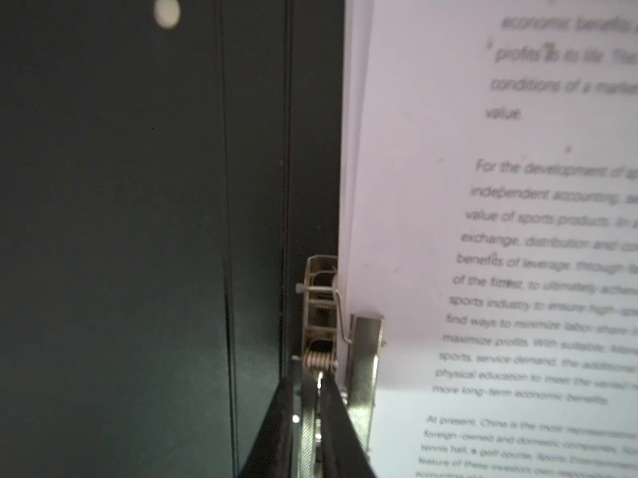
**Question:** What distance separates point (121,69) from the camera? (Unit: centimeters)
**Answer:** Its depth is about 7.6 centimetres.

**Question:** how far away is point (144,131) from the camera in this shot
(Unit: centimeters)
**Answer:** Approximately 8.0 centimetres.

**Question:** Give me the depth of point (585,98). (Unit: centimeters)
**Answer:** 7.9 centimetres from the camera.

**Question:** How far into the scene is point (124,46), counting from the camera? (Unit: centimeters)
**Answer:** Roughly 7.5 centimetres.

